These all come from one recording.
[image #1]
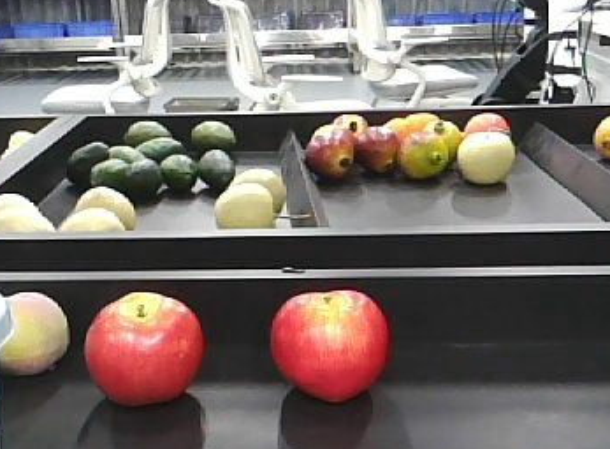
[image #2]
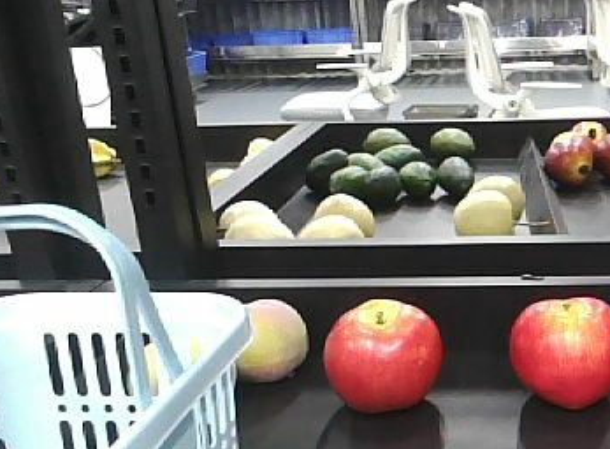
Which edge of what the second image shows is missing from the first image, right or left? Left
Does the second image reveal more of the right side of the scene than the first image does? No
